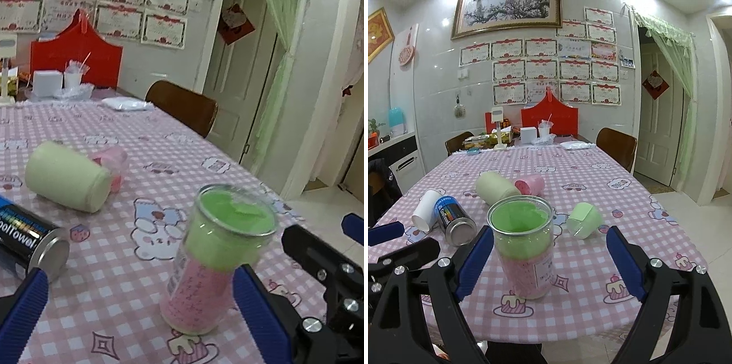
the pink checked tablecloth @ (115,320) further than 0.3 ft from cam -> Yes
For this photo, is the blue-black CoolTowel can @ (17,234) or the pale green cup @ (66,176) closer to the camera? -> blue-black CoolTowel can
Distance of the surface at (351,76) from the lens? Report lengths in feet. -> 6.8
